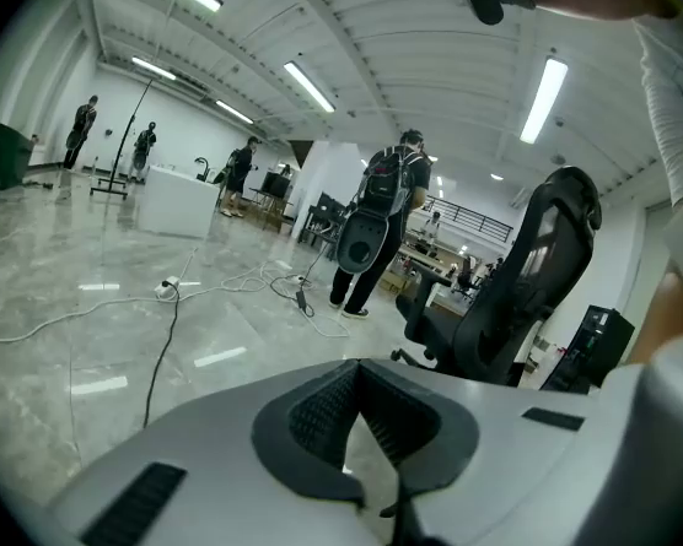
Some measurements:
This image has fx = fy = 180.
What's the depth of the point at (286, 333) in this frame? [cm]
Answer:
102.2 cm.
